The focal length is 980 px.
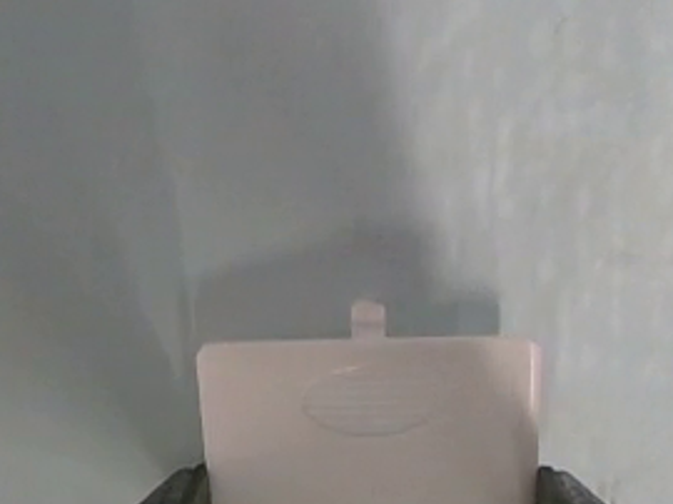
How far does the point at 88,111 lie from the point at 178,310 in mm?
30

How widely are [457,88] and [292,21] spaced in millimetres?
24

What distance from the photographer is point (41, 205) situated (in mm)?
137

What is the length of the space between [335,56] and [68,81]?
35 millimetres

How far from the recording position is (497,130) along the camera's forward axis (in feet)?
0.462

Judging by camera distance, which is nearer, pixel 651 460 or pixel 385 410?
pixel 385 410

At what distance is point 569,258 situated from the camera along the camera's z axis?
0.147m

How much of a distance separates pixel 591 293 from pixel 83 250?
7.5 cm

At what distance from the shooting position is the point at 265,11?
133mm

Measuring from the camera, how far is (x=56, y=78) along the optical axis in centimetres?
13.3

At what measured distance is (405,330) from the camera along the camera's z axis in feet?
0.484

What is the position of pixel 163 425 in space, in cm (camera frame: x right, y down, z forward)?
(-2.6, 2.6, 14.8)

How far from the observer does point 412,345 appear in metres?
0.135

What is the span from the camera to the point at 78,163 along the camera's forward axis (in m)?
0.136

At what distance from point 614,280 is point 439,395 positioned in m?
0.034

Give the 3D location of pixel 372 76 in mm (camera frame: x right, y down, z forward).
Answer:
(5, -24, 137)

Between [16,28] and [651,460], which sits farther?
[651,460]

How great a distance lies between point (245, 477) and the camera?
13.8cm

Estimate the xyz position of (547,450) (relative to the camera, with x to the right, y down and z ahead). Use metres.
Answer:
(0.034, 0.032, 0.156)
